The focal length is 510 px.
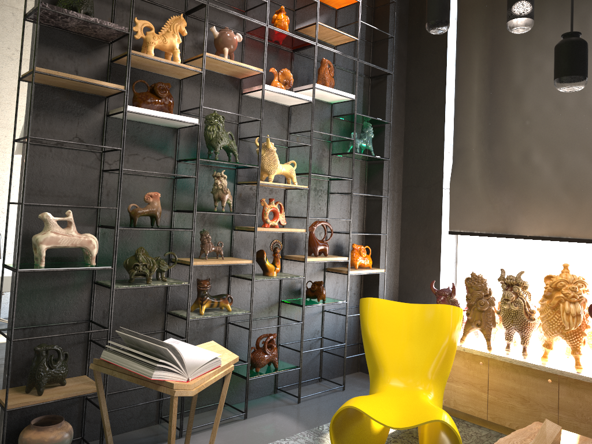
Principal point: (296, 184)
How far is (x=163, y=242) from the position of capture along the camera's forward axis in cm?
337

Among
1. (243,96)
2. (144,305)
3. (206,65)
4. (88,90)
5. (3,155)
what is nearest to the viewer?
(3,155)

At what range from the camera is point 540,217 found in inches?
154

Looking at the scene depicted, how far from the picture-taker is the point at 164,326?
3.36 metres

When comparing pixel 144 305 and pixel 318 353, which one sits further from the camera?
pixel 318 353

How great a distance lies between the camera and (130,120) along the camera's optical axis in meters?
3.21

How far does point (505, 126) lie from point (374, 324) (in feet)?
6.68

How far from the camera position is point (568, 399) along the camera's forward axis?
10.2 feet

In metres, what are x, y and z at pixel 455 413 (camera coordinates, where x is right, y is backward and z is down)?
(1.15, -3.68, 1.65)

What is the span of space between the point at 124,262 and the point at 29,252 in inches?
19.9

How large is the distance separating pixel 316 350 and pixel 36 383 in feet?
7.52

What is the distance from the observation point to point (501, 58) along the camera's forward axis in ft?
13.9

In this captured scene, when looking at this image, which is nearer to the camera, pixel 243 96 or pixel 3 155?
pixel 3 155

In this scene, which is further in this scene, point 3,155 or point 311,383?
point 311,383

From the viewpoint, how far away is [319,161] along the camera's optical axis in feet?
14.3

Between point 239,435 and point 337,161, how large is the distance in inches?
91.8

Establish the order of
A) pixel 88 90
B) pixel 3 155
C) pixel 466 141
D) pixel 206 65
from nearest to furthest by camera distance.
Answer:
pixel 3 155
pixel 88 90
pixel 206 65
pixel 466 141

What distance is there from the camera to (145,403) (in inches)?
117

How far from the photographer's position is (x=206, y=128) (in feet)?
11.2

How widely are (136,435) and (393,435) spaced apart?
1623 mm

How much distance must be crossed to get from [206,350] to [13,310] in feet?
3.22

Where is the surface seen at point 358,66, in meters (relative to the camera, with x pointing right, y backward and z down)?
(0.53, -4.32, -1.00)

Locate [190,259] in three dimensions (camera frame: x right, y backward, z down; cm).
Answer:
(-66, -320, 47)
